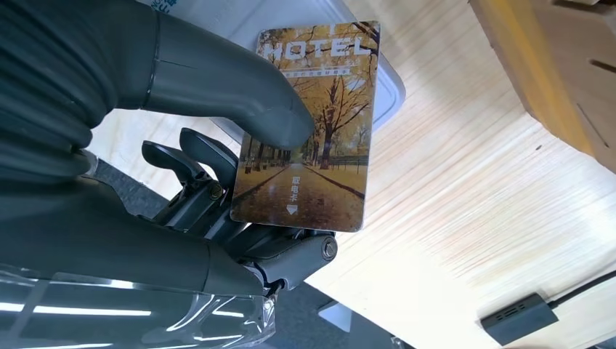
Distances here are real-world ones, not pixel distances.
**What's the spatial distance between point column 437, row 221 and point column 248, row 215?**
17.9 centimetres

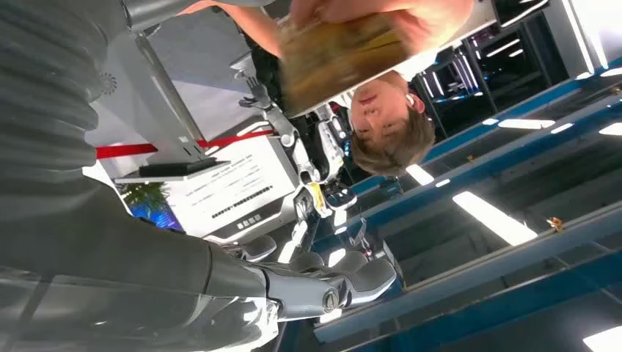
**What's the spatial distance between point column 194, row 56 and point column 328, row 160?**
158.6 centimetres

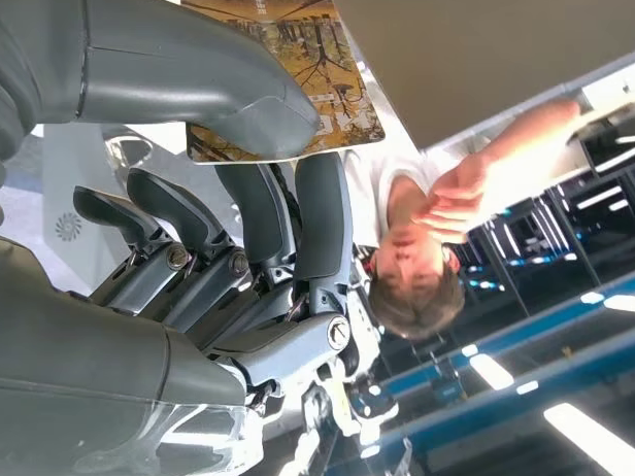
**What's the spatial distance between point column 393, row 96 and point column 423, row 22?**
8.1 centimetres

